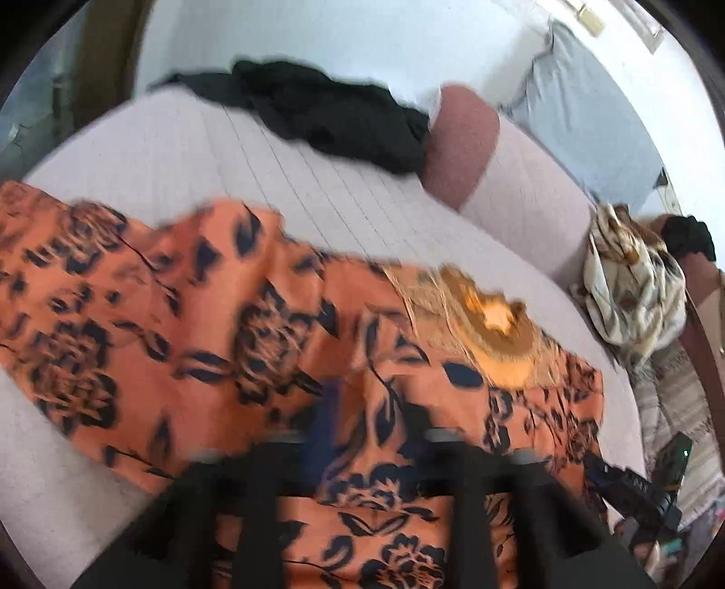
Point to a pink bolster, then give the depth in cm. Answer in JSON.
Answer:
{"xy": [462, 145], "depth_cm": 40.6}

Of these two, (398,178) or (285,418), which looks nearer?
(285,418)

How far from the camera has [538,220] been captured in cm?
46.5

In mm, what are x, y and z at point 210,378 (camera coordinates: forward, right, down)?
(118, -73, 32)

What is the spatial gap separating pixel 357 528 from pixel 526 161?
1.970 ft

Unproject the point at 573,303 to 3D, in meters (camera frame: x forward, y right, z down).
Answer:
(0.524, 0.509, -0.020)

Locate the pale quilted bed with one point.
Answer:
[136, 150]

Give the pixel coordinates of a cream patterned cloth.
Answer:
(635, 286)

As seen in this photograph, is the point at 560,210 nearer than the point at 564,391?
No

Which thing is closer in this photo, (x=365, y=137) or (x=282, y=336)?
(x=282, y=336)

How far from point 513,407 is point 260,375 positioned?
20.3 cm

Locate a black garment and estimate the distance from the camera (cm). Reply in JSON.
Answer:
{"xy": [335, 113], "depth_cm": 29.1}

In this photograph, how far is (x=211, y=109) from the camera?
28.3 cm

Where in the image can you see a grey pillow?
(589, 118)

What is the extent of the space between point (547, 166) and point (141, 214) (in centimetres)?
67.2

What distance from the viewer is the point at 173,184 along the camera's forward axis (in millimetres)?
193

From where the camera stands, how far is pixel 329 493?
11.1cm

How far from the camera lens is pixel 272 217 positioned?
0.535 feet

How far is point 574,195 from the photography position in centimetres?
45.8

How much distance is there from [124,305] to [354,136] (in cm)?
31.4

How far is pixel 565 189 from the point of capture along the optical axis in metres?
0.45

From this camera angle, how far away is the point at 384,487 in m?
0.12
